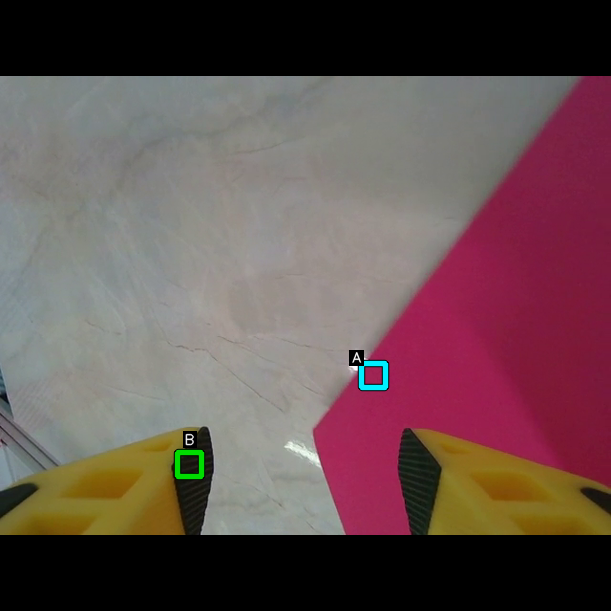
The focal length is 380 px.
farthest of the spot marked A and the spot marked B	the spot marked A
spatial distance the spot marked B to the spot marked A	10 cm
